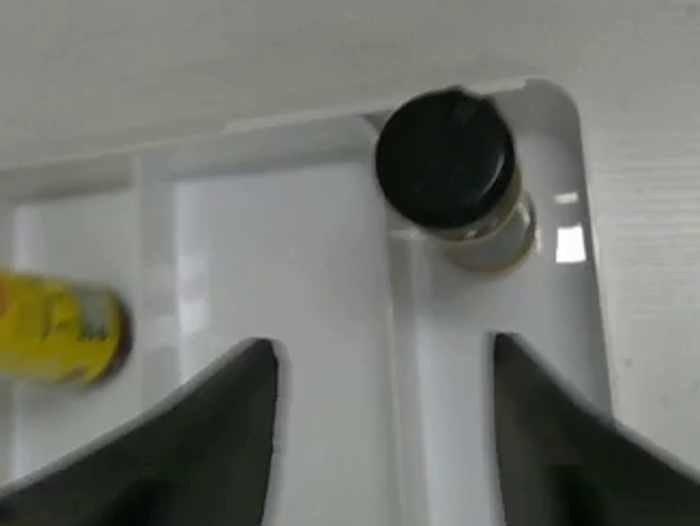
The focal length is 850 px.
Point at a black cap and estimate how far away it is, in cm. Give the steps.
Pixel: (445, 147)
Edges: (376, 158), (514, 158)
Size in the image = 514 − 376 = 138 px
True size ≈ 3.8 cm
Distance from the camera = focal length × true size / size in the image = 850 × 3.8 / 138 = 23.4 cm
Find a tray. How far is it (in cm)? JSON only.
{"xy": [250, 228], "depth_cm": 35.6}
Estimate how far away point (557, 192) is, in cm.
33.4
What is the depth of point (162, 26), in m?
0.388
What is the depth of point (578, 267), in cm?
32.7
